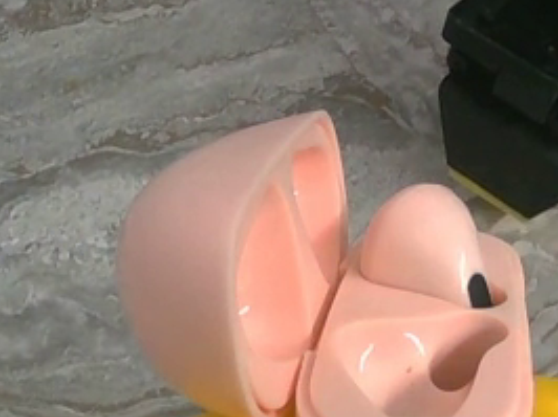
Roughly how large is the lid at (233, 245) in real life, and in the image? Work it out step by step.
True size: about 2.6 cm
Endpoints: (175, 389), (286, 117)
Size in the image = sqrt((286 - 175)^2 + (389 - 117)^2) = 294 px
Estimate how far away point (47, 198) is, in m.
0.306
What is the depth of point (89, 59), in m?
0.361
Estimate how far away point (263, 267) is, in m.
0.070
